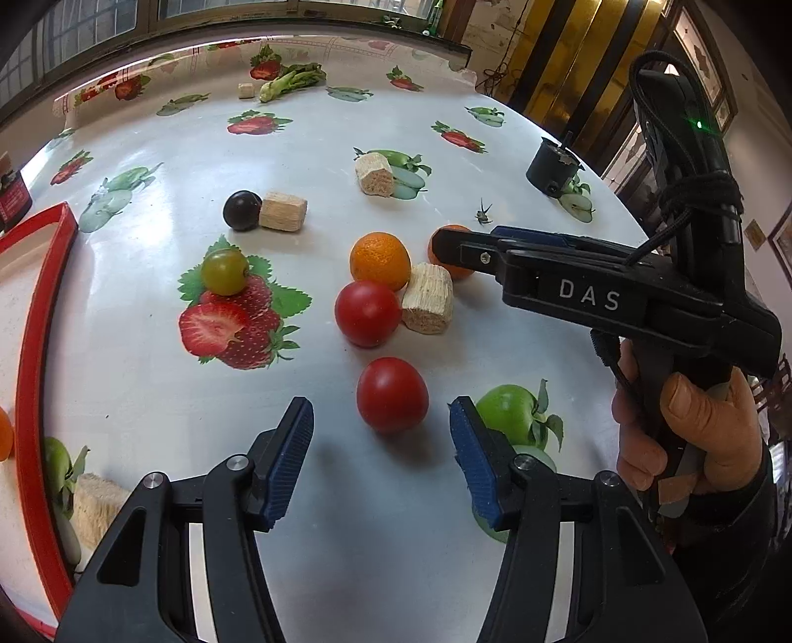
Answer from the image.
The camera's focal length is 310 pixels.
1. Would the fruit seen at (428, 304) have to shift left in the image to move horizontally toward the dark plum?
Yes.
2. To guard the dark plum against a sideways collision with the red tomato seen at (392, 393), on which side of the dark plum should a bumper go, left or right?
Right.
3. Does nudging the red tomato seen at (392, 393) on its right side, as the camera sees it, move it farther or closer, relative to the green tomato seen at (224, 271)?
Closer.
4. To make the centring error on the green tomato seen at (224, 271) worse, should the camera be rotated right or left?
Right.
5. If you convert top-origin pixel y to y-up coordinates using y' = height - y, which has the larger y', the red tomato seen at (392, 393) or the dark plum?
The dark plum.
